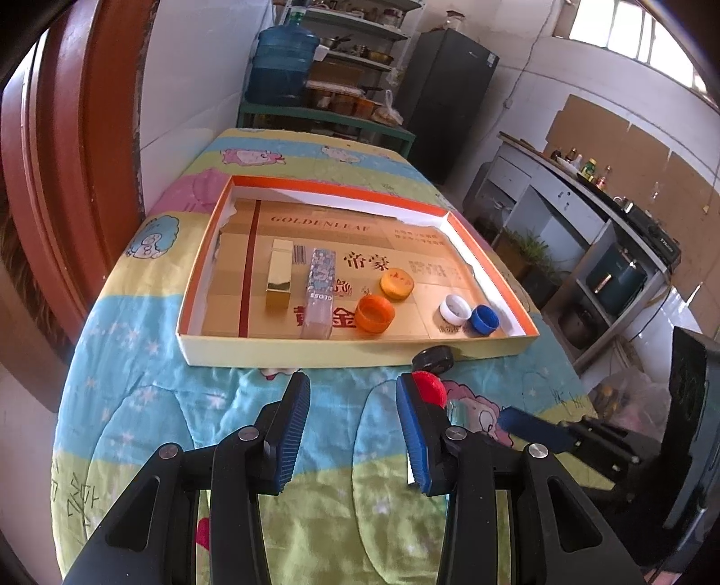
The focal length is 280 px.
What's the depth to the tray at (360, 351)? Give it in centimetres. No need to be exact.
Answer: 17
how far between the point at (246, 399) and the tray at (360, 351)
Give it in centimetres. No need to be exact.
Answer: 8
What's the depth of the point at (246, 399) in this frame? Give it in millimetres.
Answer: 149
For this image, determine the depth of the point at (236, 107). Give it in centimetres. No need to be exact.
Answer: 76
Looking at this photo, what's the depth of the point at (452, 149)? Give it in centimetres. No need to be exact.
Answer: 208
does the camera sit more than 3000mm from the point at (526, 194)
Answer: no
